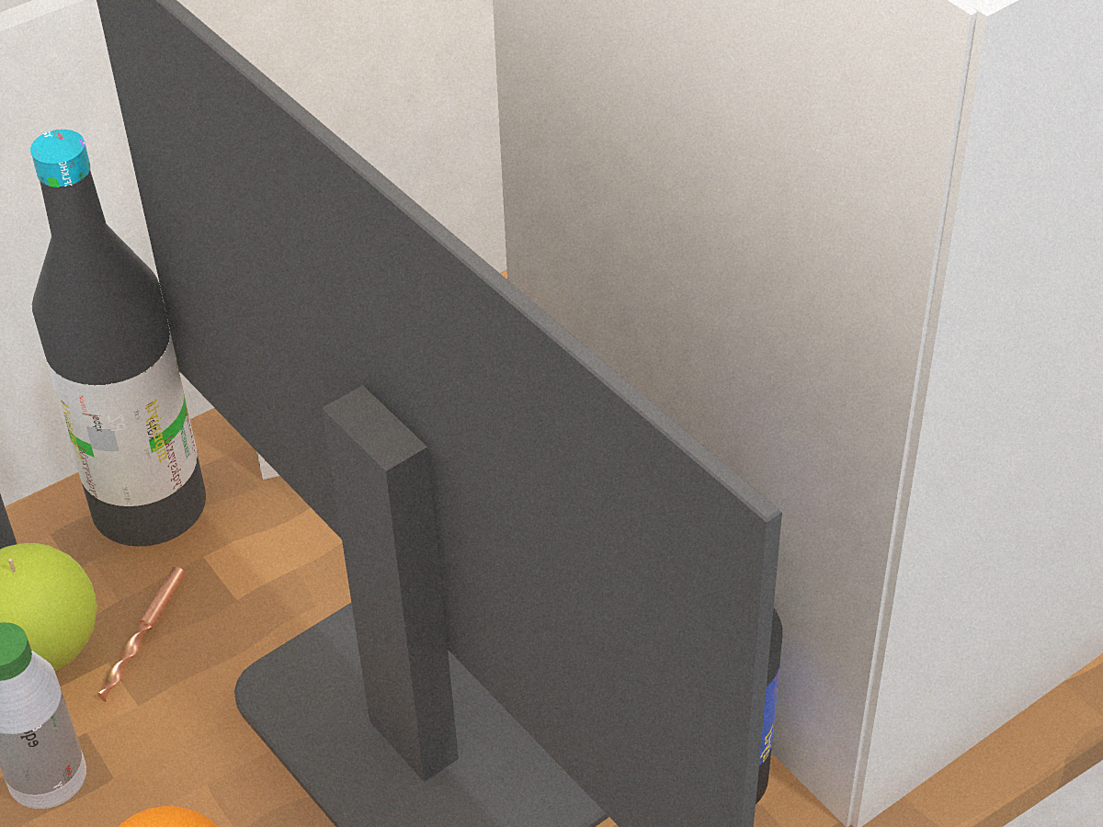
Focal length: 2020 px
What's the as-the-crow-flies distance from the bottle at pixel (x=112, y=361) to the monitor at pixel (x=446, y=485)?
Just about 29.3 centimetres.
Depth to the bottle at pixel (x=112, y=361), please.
That's 119.2 centimetres.
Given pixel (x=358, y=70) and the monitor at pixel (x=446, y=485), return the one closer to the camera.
The monitor at pixel (x=446, y=485) is closest.
